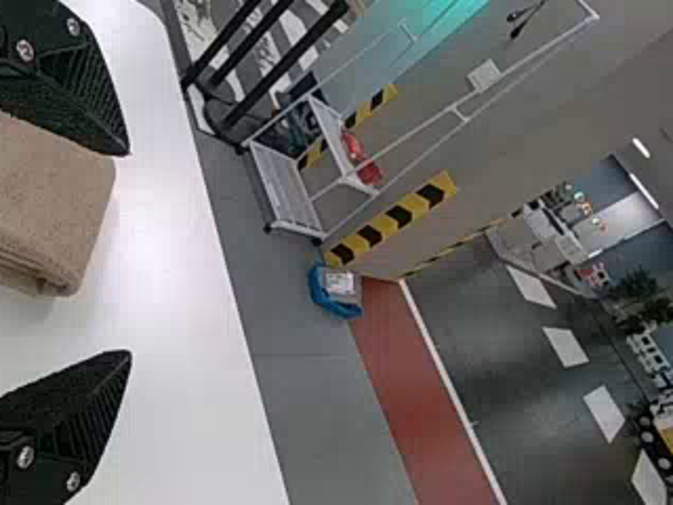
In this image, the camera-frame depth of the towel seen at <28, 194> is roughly 0.4 m.
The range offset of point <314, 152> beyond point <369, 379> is 0.4 m.
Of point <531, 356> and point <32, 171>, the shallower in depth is point <32, 171>.
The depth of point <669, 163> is 8.1 m.
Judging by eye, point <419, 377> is 2.7 m from the camera.
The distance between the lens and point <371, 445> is 2.0 m.
